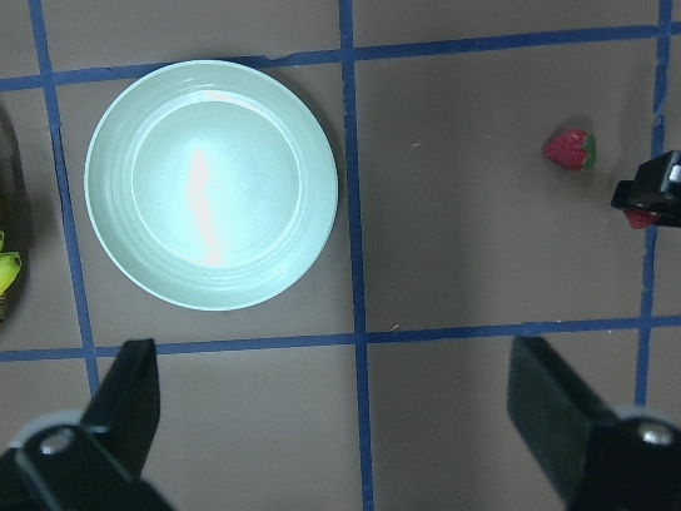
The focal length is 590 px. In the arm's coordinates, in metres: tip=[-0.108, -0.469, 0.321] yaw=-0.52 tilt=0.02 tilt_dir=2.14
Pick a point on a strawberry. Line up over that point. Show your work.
Strawberry: pixel (571, 148)
Spot straight below the gripper: (321, 181)
Offset right in the picture ≈ 0.186 m
Offset up in the picture ≈ 0.026 m
Picture right, in the arm's axes = (cos(yaw), sin(yaw)) = (cos(-0.52), sin(-0.52)) = (0.868, -0.497)
Picture up, in the arm's axes = (-sin(yaw), cos(yaw)) = (0.497, 0.868)
Move = offset right × picture right + offset up × picture up = 0.186 × (0.868, -0.497) + 0.026 × (0.497, 0.868) = (0.174, -0.070) m
Goal = tip + move = (-0.108, -0.469) + (0.174, -0.070) = (0.066, -0.539) m
Distance to move = √(0.174² + (-0.070)²) = 0.188 m
Lined up already (within 0.02 m)? 0.188 ≥ 0.02, so no
